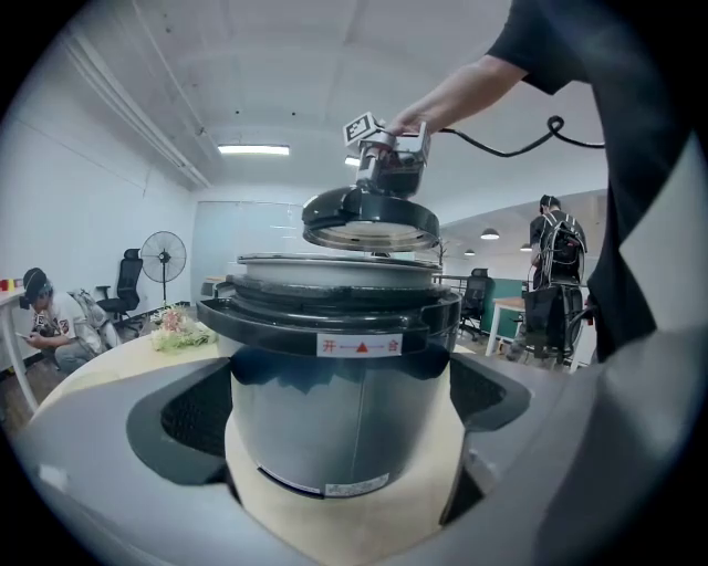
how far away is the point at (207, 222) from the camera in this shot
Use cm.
around 299.3 centimeters
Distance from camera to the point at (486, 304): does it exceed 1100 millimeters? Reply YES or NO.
YES
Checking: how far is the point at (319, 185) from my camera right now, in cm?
around 372.1 centimeters
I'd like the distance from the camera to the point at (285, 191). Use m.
around 3.509 meters
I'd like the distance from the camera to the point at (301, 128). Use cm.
around 247.3 centimeters
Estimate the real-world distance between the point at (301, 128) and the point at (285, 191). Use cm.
around 144.8 centimeters
